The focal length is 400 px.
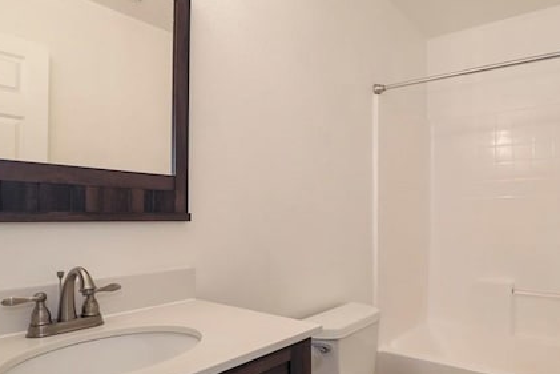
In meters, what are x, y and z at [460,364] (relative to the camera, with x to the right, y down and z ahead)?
(0.88, 0.86, 1.81)

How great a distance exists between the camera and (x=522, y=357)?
2163 mm

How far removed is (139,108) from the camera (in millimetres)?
1179

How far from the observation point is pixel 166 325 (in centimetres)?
99

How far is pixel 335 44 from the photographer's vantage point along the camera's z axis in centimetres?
192

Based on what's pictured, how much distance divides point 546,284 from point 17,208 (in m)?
2.53

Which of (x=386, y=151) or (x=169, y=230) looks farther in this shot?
(x=386, y=151)

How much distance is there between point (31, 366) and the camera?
32.7 inches

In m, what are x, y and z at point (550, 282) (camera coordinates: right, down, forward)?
(1.59, 0.56, 2.17)

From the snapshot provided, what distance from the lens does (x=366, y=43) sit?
6.97ft

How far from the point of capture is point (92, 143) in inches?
42.8

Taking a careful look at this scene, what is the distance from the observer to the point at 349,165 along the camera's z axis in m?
1.96

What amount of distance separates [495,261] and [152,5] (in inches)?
90.4

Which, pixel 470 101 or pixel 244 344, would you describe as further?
pixel 470 101

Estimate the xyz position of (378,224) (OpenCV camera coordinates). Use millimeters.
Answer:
(539, 204, 2124)

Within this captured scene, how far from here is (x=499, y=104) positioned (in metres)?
2.48

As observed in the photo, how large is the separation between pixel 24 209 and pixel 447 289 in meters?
2.41

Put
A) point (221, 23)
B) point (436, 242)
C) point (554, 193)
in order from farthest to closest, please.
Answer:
point (436, 242) > point (554, 193) > point (221, 23)

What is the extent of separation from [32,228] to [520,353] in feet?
8.16

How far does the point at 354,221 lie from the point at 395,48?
3.66ft

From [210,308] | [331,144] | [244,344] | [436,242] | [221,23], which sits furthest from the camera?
[436,242]

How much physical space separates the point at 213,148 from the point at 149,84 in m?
0.27

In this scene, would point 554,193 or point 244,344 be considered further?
point 554,193
